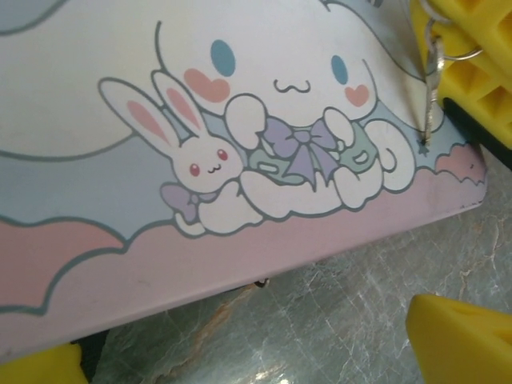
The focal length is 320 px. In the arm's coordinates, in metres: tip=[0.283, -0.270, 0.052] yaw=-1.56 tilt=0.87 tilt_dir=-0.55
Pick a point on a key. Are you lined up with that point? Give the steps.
Key: pixel (436, 52)
Going straight down, the gripper lands at: (203, 300)
Offset right in the picture ≈ 0.031 m
Offset up in the picture ≈ 0.069 m
Picture right, in the arm's axes = (cos(yaw), sin(yaw)) = (cos(-1.56), sin(-1.56)) = (0.011, -1.000)
Picture up, in the arm's axes = (-sin(yaw), cos(yaw)) = (1.000, 0.011)
Move = offset right · picture right + offset up · picture up = 0.031 · (0.011, -1.000) + 0.069 · (1.000, 0.011) = (0.069, -0.030) m
Target = tip + move = (0.283, -0.270) + (0.069, -0.030) = (0.352, -0.300) m
Length of the move = √(0.069² + (-0.030)²) = 0.075 m
Lined up (within 0.02 m)? 0.075 ≥ 0.02, so no
